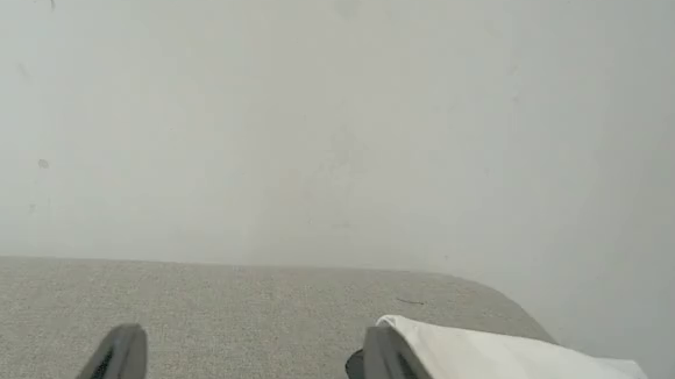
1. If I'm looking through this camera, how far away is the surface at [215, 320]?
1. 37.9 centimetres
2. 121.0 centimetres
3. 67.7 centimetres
1
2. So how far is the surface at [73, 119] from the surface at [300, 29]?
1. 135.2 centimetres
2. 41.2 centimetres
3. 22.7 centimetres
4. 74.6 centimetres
3
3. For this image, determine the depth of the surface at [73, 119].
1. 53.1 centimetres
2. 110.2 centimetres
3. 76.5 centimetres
1
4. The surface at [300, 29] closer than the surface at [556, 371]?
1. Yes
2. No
2
